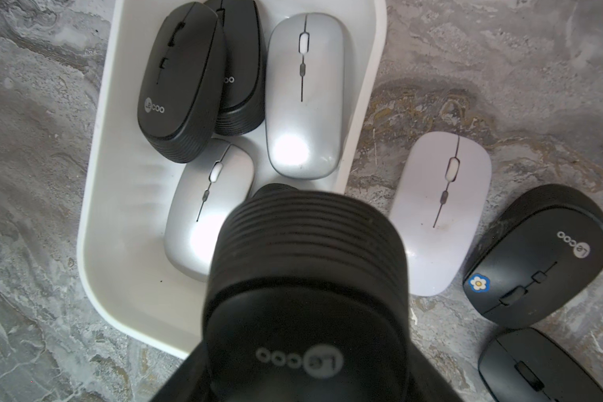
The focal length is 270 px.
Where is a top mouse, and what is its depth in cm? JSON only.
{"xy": [181, 89], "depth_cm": 16.6}
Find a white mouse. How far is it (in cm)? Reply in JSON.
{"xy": [217, 176], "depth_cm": 20.3}
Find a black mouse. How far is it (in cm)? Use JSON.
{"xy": [540, 254], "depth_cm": 16.8}
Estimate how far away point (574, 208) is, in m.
0.165
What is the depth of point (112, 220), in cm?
19.2
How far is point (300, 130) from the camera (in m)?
0.191
